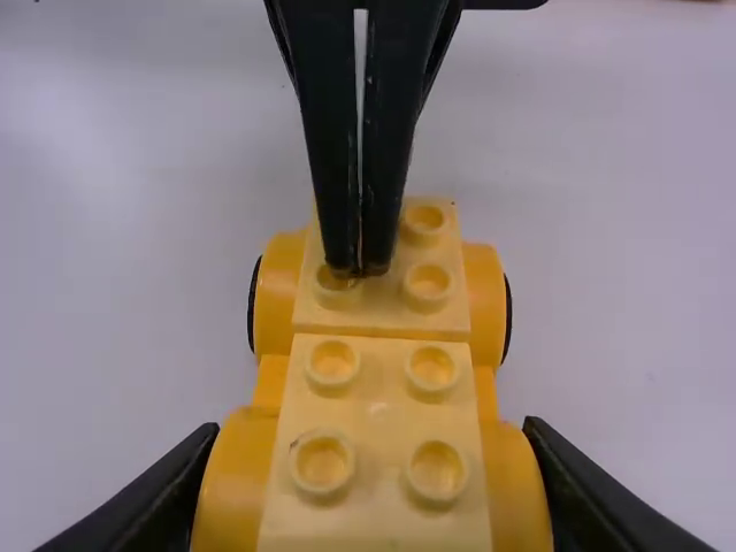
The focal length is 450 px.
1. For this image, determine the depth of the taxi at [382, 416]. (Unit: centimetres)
6.9
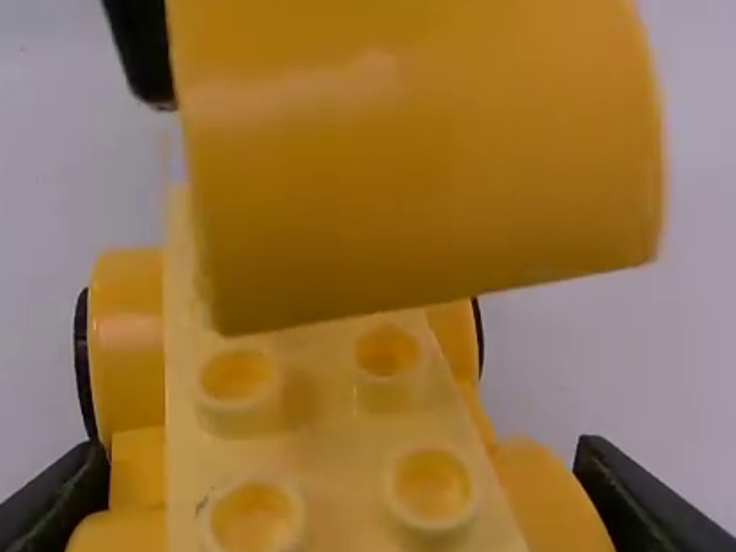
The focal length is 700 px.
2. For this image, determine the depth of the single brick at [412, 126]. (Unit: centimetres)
4.8
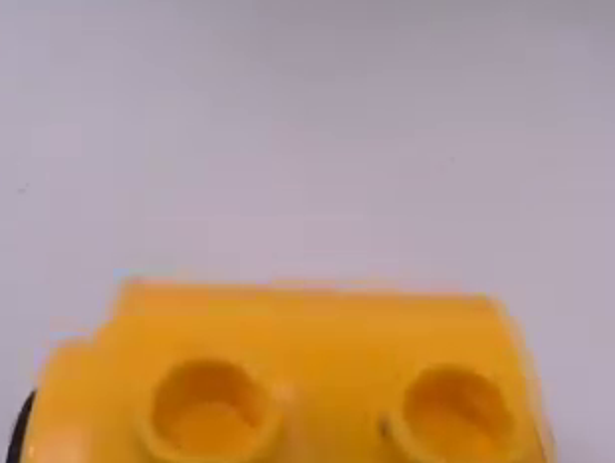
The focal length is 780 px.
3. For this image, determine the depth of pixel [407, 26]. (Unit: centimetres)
19.5
